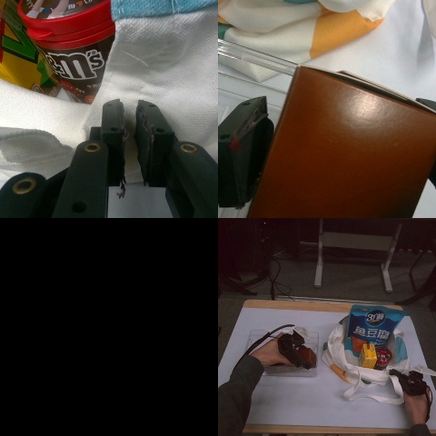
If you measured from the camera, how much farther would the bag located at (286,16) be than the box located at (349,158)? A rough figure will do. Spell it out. ten centimetres
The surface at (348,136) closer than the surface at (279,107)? yes
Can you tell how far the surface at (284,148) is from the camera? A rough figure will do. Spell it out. seven centimetres
